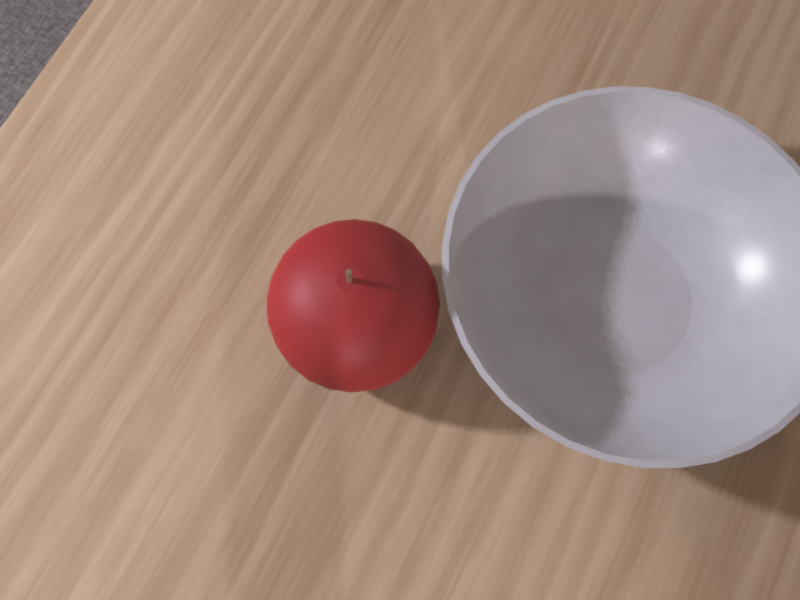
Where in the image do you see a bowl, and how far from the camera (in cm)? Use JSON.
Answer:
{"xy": [632, 276], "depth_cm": 43.1}

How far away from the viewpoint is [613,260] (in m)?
0.434

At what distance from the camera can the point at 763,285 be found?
413 millimetres

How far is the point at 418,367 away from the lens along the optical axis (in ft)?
1.380

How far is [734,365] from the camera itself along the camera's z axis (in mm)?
406

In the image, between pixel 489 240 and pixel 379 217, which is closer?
pixel 489 240

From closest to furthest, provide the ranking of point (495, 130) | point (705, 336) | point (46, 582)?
point (46, 582) < point (705, 336) < point (495, 130)

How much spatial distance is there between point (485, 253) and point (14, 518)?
0.826ft

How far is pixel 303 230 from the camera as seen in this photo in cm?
44.2

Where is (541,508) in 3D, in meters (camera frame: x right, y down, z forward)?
(0.066, 0.097, 0.401)

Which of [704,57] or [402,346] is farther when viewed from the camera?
[704,57]

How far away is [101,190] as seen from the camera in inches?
17.63

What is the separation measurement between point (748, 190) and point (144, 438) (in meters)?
0.313

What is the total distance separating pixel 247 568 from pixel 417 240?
17.8cm

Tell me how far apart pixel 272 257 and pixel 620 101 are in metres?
0.187

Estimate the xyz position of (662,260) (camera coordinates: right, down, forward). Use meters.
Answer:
(0.132, -0.020, 0.434)

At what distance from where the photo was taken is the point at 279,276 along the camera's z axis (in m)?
0.372

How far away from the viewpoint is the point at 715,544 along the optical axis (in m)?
0.396
